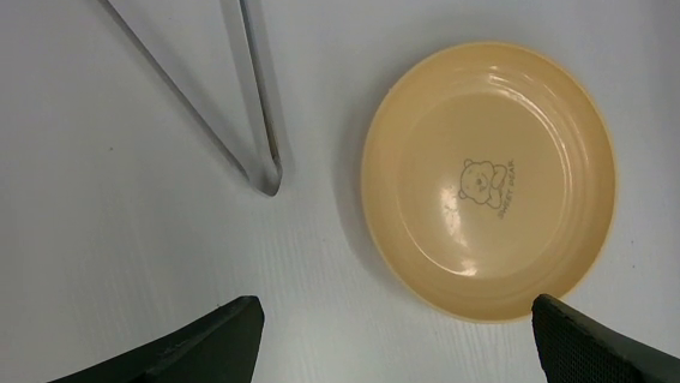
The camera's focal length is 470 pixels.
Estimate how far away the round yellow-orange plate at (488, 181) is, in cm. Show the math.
Physical size ~ 19.6 cm
Opposite edges: (488, 43), (488, 321)
Size in pixels = 321 - 43 = 278 px
Depth = focal length * physical size / size in pixels = 470 * 19.6 / 278 = 33.1 cm
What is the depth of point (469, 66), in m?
0.333
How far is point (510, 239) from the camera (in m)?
0.358
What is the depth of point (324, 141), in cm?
32.5
